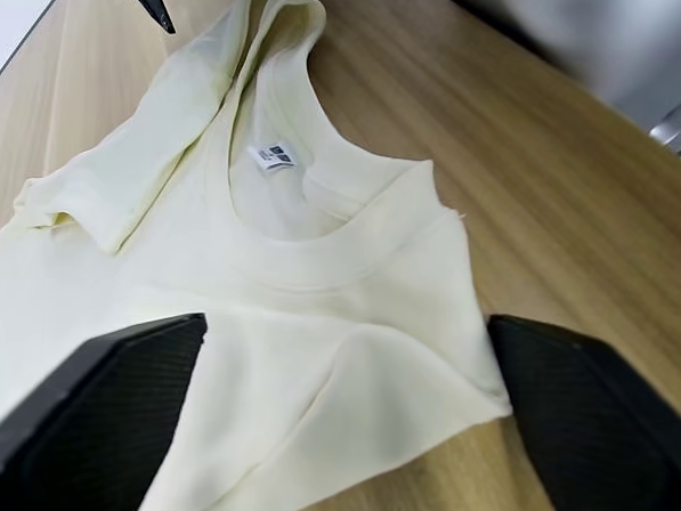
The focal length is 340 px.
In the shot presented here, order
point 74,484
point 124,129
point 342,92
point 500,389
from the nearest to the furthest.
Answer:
1. point 74,484
2. point 500,389
3. point 342,92
4. point 124,129

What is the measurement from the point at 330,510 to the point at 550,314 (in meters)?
0.09

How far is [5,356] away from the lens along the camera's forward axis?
210mm

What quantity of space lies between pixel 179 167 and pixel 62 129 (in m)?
0.20

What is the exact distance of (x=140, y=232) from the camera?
8.19 inches

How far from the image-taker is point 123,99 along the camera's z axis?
293 millimetres

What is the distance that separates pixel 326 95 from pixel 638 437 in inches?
6.75

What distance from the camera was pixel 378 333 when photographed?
0.320ft

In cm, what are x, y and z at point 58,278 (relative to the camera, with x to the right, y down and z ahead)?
(-18.4, 1.6, 22.7)

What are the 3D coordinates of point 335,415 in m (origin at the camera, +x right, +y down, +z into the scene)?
(-0.001, 0.046, 0.096)

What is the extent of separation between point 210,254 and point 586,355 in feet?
0.51

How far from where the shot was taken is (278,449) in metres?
0.11

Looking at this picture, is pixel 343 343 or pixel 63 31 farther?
pixel 63 31

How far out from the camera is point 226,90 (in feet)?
0.73

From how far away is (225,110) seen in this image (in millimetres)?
216

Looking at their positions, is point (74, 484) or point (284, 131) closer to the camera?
point (74, 484)

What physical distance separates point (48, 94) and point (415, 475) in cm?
51.5

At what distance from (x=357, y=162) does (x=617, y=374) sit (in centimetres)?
11.3

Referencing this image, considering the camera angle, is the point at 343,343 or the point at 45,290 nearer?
the point at 343,343

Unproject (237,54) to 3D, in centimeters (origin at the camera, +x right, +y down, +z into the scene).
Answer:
(-6.0, -11.8, 21.5)

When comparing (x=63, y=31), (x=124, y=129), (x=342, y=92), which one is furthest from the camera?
(x=63, y=31)

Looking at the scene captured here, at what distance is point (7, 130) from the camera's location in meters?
0.42

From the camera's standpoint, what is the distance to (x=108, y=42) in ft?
1.20
